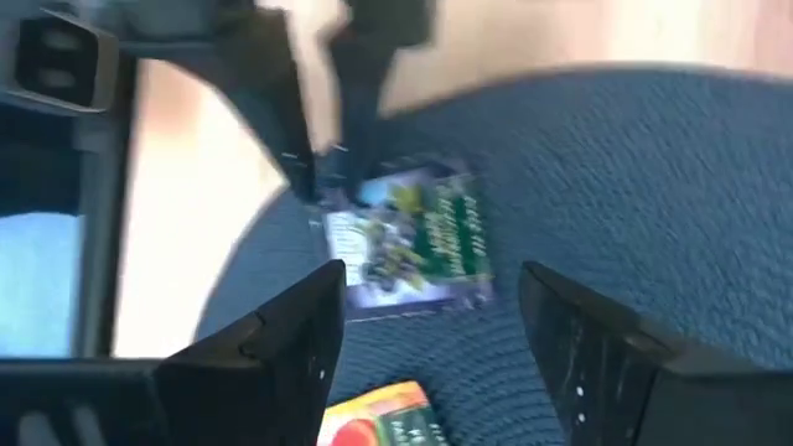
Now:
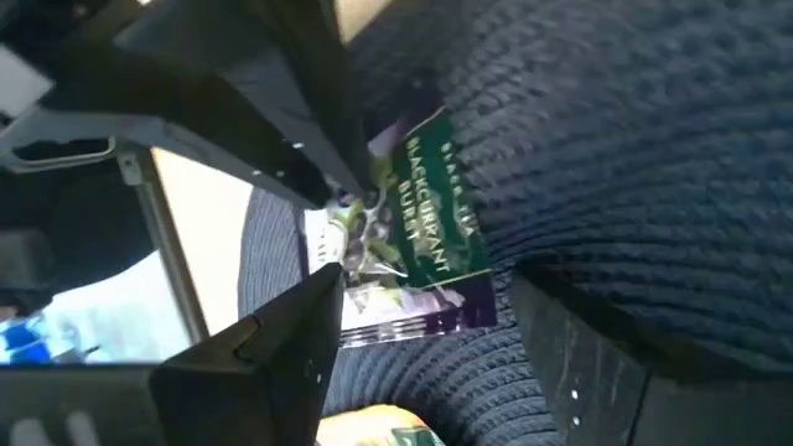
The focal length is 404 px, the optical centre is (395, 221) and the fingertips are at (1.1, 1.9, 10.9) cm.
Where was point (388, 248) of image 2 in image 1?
[412, 254]
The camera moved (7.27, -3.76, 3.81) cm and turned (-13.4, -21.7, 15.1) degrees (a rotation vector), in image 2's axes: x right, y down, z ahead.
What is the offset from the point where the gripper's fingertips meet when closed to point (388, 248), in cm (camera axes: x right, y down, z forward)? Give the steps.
Same point in image 1: (412, 254)
Lens distortion: small
Without the rotation = (412, 254) rotated by (13.4, 21.7, -15.1) degrees = (572, 129)
Disparity in x = 572 - 388 = 184 px
Pixels from centre = 572 - 395 = 177 px
Depth = (focal length × move right - pixels from centre × move ahead) / disparity = (404 × 7.27 - 177 × 3.81) / 184 = (2937.08 - 674.37) / 184 = 2262.71 / 184 = 12.3 cm
Right of the camera = (x - centre x) × depth / focal length = (388 - 395) × 12.3 / 404 = -0.2 cm
Down from the camera = (y - centre y) × depth / focal length = (248 - 221) × 12.3 / 404 = 0.8 cm
From the fingertips = (right, down, depth) - fingertips = (-0.2, 0.8, 12.3) - (1.1, 1.9, 10.9) = (-1.3, -1.1, 1.4) cm
Is that point where the fingertips would close? no
